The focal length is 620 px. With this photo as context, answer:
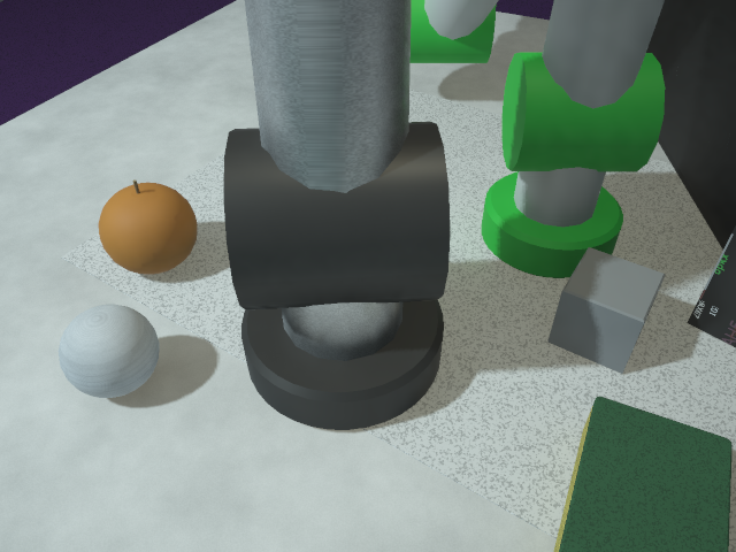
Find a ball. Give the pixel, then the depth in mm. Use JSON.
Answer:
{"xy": [108, 351], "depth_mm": 352}

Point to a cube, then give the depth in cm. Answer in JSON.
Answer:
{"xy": [604, 308], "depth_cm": 37.5}

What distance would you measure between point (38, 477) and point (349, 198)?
238 millimetres

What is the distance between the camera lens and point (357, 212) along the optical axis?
0.953 feet

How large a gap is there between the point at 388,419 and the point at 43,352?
0.237 m

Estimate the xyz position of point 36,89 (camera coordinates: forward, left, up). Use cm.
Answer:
(248.5, 133.1, 74.9)

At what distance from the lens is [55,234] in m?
0.509

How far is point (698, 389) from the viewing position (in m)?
0.389

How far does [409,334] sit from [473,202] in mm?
198

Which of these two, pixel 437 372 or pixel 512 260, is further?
pixel 512 260

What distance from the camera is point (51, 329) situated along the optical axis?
43.0cm

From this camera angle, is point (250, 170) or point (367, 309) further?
point (367, 309)

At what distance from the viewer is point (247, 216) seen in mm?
288

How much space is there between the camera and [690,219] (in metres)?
0.518

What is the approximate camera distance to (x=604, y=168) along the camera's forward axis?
421 mm

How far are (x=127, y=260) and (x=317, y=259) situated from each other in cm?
20.3

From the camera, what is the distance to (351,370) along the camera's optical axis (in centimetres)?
35.7

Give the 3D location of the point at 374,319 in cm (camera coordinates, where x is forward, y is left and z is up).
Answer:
(34.6, -0.4, -2.4)

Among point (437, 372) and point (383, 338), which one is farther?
point (437, 372)
